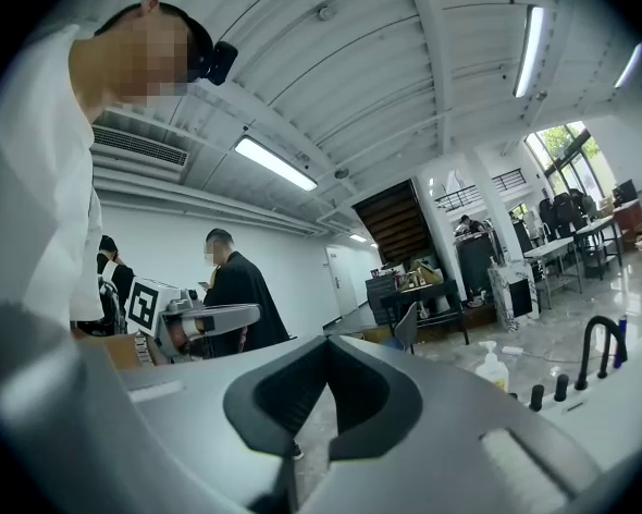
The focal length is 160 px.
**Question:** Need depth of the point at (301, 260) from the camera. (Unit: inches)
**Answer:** 145.6

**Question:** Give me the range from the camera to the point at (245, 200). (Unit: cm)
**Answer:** 263.4

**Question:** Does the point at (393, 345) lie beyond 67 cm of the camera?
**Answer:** Yes

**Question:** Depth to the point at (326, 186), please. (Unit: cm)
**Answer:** 279.5

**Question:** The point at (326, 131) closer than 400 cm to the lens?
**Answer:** Yes

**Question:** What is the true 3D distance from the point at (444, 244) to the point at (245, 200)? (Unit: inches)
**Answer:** 134.5

